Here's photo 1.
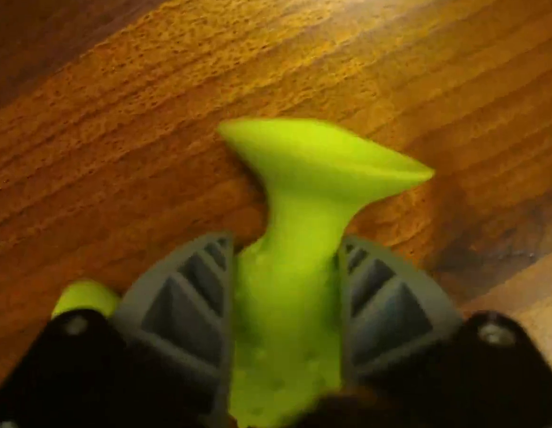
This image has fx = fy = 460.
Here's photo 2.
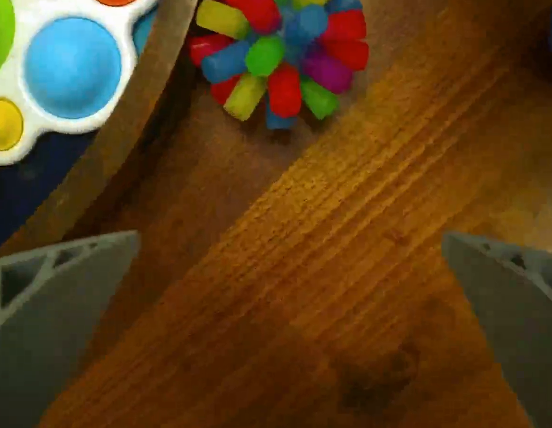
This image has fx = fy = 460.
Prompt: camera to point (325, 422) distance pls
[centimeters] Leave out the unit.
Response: 25.9

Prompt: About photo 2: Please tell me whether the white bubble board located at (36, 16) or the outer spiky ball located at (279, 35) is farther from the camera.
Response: white bubble board

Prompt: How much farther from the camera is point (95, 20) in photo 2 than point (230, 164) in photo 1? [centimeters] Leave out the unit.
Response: 6.3

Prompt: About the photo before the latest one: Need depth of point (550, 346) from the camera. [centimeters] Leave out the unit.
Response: 15.2

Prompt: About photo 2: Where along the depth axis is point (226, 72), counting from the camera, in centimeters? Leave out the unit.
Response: 16.8

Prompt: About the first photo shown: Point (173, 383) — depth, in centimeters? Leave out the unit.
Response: 7.6

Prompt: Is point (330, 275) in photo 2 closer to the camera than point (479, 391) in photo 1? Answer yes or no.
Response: no

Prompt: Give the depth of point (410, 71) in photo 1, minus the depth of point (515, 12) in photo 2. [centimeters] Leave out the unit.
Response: -8.5

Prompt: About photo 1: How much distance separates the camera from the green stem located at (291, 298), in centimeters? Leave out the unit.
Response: 12.7

